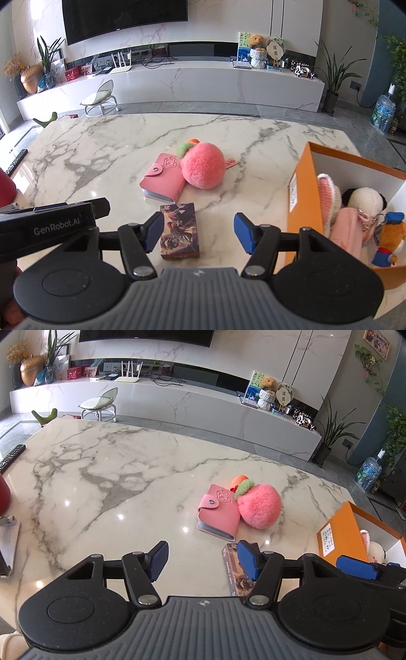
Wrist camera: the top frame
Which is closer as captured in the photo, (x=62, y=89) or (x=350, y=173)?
(x=350, y=173)

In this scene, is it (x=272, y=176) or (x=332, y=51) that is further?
(x=332, y=51)

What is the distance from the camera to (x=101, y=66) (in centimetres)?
146.2

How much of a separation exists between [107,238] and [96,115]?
5.106ft

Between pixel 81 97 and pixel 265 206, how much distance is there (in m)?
1.84

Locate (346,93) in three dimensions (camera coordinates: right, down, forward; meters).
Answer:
(1.592, -0.842, 1.477)

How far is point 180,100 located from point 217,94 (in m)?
0.30

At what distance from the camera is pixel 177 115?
1.804ft

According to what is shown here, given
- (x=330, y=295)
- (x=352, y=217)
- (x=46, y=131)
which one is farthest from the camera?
(x=46, y=131)

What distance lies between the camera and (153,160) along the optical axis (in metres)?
0.41

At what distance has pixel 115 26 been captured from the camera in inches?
44.26

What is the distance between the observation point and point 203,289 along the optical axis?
0.05 m

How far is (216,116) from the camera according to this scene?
54.1 centimetres

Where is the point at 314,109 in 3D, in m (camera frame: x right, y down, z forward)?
(1.027, -0.551, 1.423)

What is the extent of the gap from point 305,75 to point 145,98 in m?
1.38

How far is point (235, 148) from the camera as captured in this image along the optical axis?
0.43 meters

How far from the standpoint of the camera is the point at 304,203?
0.777 ft

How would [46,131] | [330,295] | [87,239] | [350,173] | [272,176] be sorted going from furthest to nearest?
[46,131]
[272,176]
[350,173]
[87,239]
[330,295]

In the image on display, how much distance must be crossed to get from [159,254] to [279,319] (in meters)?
0.26

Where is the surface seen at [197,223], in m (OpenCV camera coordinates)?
(-0.005, 0.086, 0.302)

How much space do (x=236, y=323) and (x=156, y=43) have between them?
70.47 inches

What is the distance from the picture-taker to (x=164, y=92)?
1.44m

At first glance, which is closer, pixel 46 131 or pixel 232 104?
pixel 46 131
